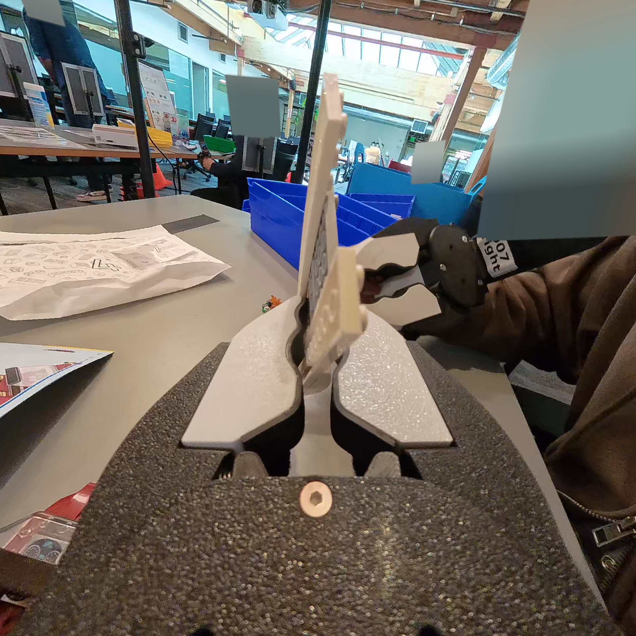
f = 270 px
viewer distance to the point at (x=536, y=582) (cm) ... 4.0
more remote of the point at (x=35, y=322) and the point at (x=522, y=298) ... point at (x=522, y=298)
3D distance between the point at (x=201, y=432) and the point at (x=48, y=150) (cm) ... 190.3
lens-to-point at (x=201, y=432) distance (cm) ... 6.5
